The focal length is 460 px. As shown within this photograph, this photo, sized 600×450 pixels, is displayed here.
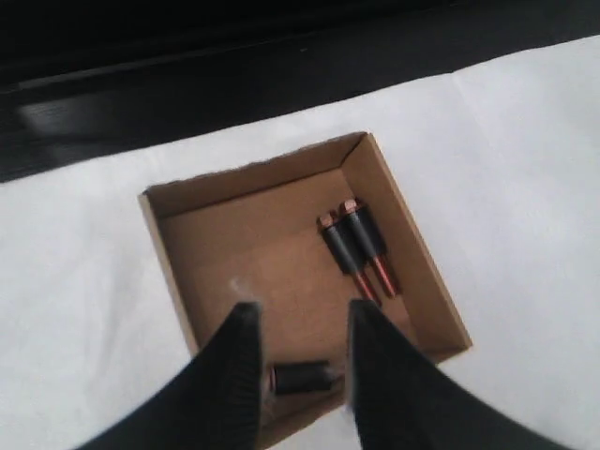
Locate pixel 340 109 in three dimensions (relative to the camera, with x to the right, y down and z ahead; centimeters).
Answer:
(3.2, -7.7, 37.3)

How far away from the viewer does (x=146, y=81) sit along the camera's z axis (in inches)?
14.46

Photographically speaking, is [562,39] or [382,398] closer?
[382,398]

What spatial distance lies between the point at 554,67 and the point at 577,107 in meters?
0.044

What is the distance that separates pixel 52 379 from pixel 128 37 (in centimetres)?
26.8

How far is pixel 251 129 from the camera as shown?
34.9cm

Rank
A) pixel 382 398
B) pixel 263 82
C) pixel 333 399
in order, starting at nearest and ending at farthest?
pixel 382 398 → pixel 333 399 → pixel 263 82

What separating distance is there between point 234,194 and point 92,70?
0.524 feet

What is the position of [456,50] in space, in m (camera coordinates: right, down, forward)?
(0.142, -0.142, 0.426)

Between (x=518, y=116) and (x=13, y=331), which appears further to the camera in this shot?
(x=518, y=116)

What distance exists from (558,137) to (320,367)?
0.949 feet

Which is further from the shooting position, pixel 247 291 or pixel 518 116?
pixel 518 116

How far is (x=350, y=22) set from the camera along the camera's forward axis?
0.415 metres

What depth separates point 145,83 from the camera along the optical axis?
1.199 ft

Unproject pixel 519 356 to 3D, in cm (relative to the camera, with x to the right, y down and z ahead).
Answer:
(15.6, 10.8, 33.3)

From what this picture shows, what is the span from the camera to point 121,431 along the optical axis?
0.214 feet

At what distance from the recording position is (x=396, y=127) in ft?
1.242

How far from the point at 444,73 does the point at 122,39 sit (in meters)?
0.279

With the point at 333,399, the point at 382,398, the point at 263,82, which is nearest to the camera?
the point at 382,398

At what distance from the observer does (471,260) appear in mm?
350

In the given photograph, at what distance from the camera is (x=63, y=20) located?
0.376 metres

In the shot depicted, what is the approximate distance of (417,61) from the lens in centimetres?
41.5

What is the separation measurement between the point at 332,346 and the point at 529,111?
0.271 metres
